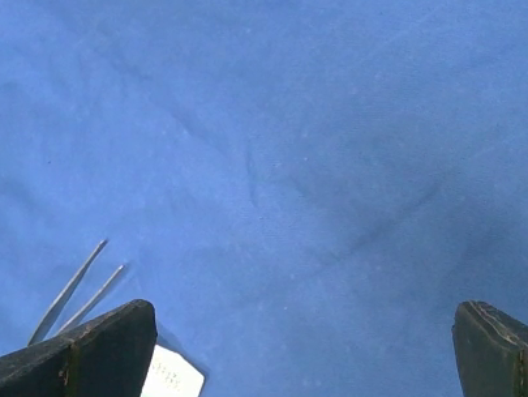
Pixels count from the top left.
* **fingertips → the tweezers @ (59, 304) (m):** 0.218
